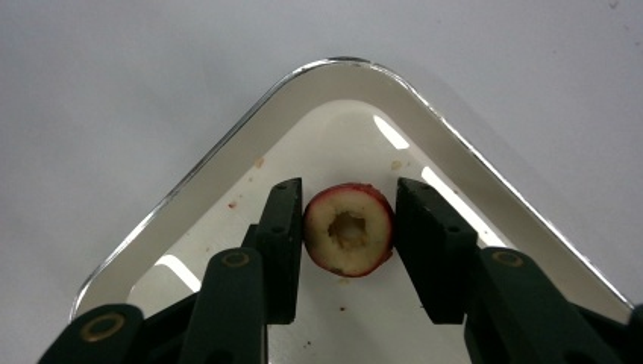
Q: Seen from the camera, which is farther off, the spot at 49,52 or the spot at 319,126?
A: spot at 49,52
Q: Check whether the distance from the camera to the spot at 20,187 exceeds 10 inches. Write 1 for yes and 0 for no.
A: 0
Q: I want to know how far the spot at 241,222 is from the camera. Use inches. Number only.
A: 4.9
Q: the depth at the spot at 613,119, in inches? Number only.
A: 4.2
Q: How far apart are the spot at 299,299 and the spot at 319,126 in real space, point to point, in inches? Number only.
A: 2.5
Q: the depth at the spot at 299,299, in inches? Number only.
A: 4.7
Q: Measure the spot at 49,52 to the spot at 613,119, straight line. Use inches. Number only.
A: 8.5
